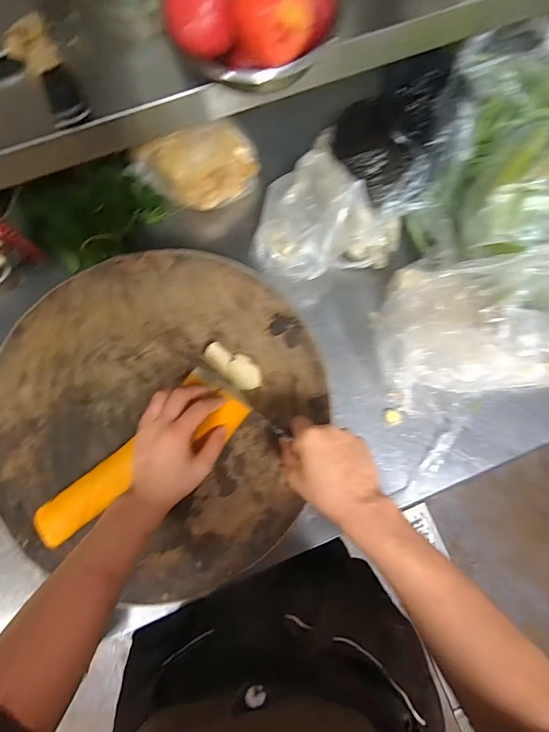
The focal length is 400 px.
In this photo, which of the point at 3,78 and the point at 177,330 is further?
the point at 177,330

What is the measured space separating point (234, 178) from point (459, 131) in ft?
1.16

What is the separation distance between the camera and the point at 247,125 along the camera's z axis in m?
0.72

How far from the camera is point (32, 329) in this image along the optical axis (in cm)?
55.5

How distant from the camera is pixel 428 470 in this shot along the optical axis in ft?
1.95

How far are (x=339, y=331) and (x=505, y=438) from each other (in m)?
0.30

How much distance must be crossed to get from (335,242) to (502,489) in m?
1.10

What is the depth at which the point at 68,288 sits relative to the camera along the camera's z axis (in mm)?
572

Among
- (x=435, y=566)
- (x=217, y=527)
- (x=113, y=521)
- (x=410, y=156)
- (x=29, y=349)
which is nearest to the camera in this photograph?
(x=435, y=566)

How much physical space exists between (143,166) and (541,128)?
57.9 cm

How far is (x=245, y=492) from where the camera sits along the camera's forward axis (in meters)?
0.51

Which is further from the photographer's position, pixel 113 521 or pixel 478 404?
pixel 478 404

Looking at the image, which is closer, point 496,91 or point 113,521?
point 113,521

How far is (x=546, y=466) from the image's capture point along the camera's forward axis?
1277 millimetres

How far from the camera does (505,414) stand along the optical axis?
62.8 cm

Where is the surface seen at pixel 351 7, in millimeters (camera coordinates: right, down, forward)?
(92, -429, 474)

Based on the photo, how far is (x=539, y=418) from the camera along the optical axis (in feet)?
2.04

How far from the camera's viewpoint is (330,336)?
65.9 cm

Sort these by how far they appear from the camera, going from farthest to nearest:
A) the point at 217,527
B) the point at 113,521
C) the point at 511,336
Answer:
the point at 217,527 > the point at 511,336 > the point at 113,521

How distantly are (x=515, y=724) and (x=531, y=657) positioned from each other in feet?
0.15

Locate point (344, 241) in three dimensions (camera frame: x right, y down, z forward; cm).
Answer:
(10.8, -19.2, 61.0)

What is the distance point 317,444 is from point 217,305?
0.889 ft

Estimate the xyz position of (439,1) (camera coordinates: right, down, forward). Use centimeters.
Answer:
(20.0, -44.1, 48.1)
